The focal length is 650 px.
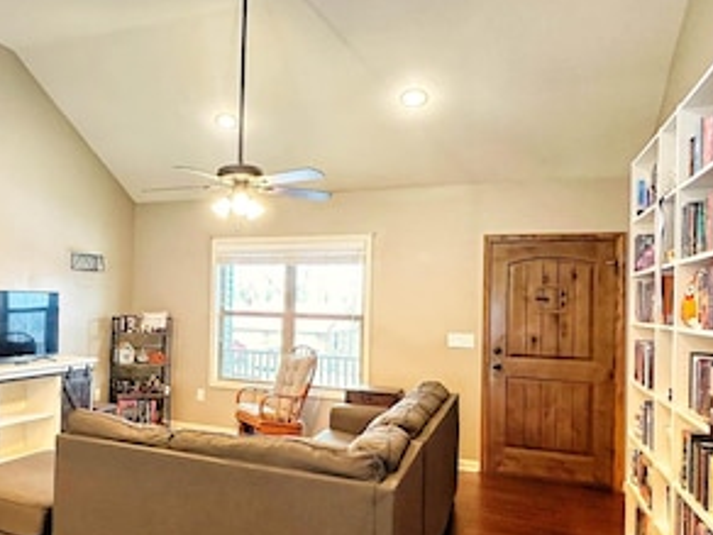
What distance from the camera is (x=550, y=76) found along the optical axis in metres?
4.89

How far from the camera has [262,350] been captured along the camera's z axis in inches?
257

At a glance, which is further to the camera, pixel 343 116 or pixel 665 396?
pixel 343 116

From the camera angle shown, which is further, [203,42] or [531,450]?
[531,450]

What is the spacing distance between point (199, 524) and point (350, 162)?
4007mm

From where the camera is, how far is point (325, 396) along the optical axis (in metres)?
6.24

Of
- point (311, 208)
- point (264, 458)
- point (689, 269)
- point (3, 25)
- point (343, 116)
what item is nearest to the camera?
point (264, 458)

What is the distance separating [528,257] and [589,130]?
3.63ft

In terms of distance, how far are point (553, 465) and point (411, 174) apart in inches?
105

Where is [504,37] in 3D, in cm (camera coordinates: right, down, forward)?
(85, -146, 458)

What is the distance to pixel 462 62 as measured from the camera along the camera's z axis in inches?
189

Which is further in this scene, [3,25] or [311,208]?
[311,208]

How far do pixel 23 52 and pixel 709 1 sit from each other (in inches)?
180

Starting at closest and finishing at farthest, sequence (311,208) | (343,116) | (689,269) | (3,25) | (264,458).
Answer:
(264,458), (689,269), (3,25), (343,116), (311,208)

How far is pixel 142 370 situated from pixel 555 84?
4.27 m

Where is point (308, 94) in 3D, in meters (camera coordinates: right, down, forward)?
(-0.44, -1.37, 5.25)

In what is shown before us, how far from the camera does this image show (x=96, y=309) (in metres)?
6.14

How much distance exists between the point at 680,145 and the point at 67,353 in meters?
4.94

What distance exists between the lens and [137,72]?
508 cm

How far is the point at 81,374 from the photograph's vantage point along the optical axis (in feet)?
17.0

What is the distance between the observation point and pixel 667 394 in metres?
3.46

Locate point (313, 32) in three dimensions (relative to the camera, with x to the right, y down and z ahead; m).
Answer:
(-0.36, -1.65, 4.71)

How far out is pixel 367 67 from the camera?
16.1 feet
